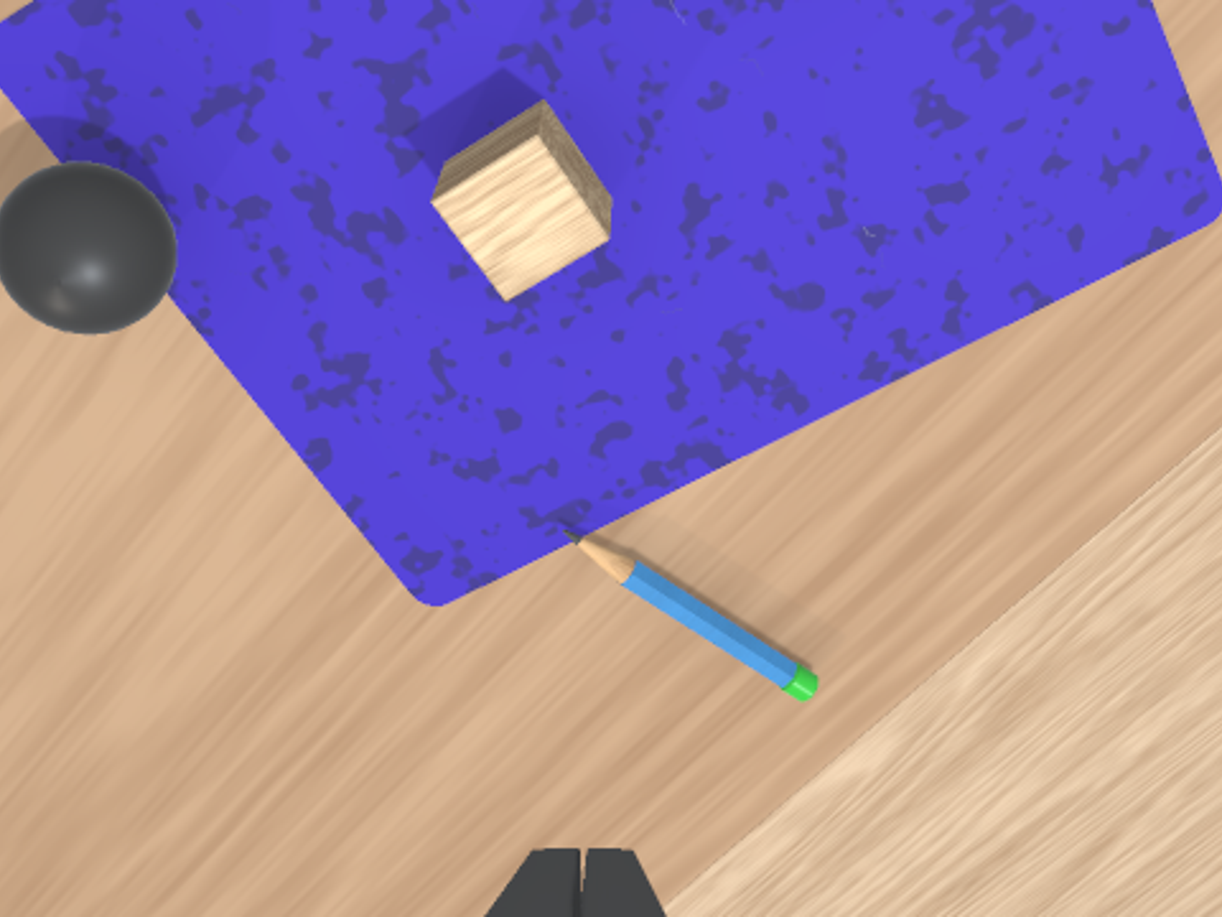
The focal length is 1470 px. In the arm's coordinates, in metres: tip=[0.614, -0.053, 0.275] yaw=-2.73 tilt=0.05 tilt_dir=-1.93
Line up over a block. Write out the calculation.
Block: at (523, 202)
Going straight down, the gripper lands at: (620, 83)
Error right in the picture ≈ -0.023 m
Error up in the picture ≈ -0.020 m
Picture right, in the arm's axes = (cos(yaw), sin(yaw)) = (cos(-2.73), sin(-2.73)) = (-0.916, -0.400)
Picture up, in the arm's axes = (-sin(yaw), cos(yaw)) = (0.400, -0.916)
Move = error right × picture right + error up × picture up = -0.023 × (-0.916, -0.400) + (-0.020) × (0.400, -0.916) = (0.013, 0.028) m
Target = tip + move = (0.614, -0.053) + (0.013, 0.028) = (0.627, -0.025) m
Distance to move = √(0.013² + 0.028²) = 0.031 m
Lined up before the move (within 0.02 m)? 0.031 ≥ 0.02, so no
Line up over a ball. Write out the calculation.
Ball: at (85, 248)
Going straight down, the gripper lands at: (620, 83)
Error right in the picture ≈ -0.127 m
Error up in the picture ≈ -0.028 m
Picture right, in the arm's axes = (cos(yaw), sin(yaw)) = (cos(-2.73), sin(-2.73)) = (-0.916, -0.400)
Picture up, in the arm's axes = (-sin(yaw), cos(yaw)) = (0.400, -0.916)
Move = error right × picture right + error up × picture up = -0.127 × (-0.916, -0.400) + (-0.028) × (0.400, -0.916) = (0.105, 0.076) m
Target = tip + move = (0.614, -0.053) + (0.105, 0.076) = (0.719, 0.023) m
Distance to move = √(0.105² + 0.076²) = 0.130 m
Lined up before the move (within 0.02 m)? 0.130 ≥ 0.02, so no
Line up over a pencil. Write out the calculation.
Pencil: at (701, 620)
Going straight down, the gripper lands at: (620, 83)
Error right in the picture ≈ 0.021 m
Error up in the picture ≈ -0.162 m
Picture right, in the arm's axes = (cos(yaw), sin(yaw)) = (cos(-2.73), sin(-2.73)) = (-0.916, -0.400)
Picture up, in the arm's axes = (-sin(yaw), cos(yaw)) = (0.400, -0.916)
Move = error right × picture right + error up × picture up = 0.021 × (-0.916, -0.400) + (-0.162) × (0.400, -0.916) = (-0.084, 0.140) m
Target = tip + move = (0.614, -0.053) + (-0.084, 0.140) = (0.530, 0.087) m
Distance to move = √((-0.084)² + 0.140²) = 0.163 m
Lined up before the move (within 0.02 m)? 0.163 ≥ 0.02, so no
